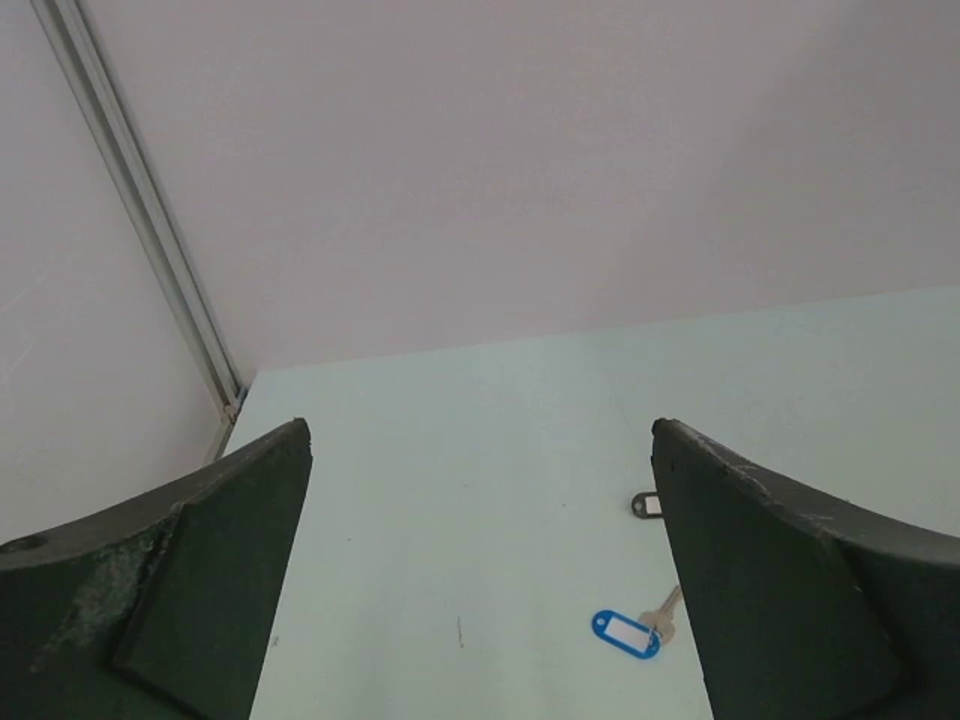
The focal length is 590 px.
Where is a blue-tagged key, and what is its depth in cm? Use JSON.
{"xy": [615, 629], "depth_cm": 41.2}
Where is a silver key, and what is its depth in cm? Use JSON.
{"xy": [657, 618], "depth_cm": 41.7}
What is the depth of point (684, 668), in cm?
38.8
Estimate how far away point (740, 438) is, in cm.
53.7
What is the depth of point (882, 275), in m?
0.714
